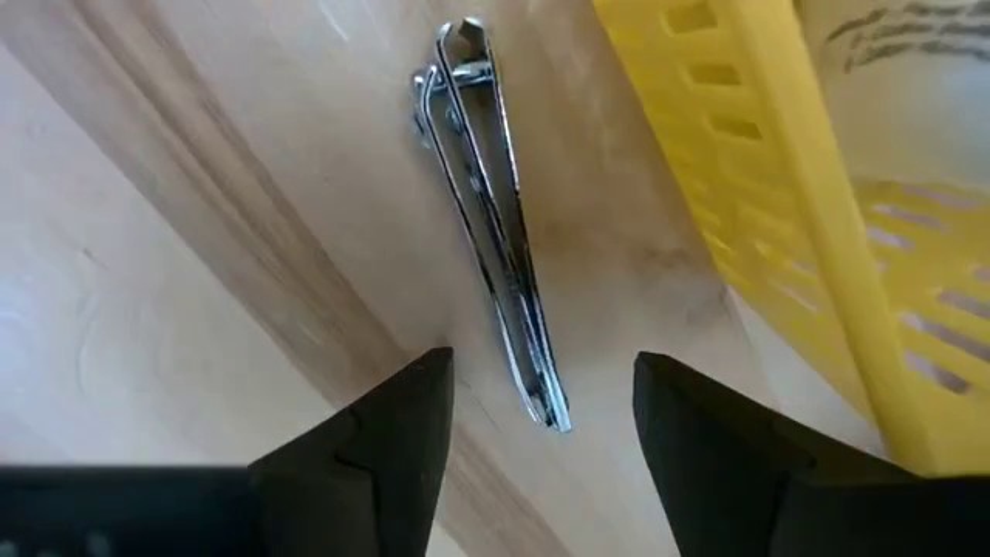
Q1. How far is the silvery nail clipper at [491, 217] from where the fingertips are? (in cm) No need to be exact. Don't use digits.
A1. four centimetres

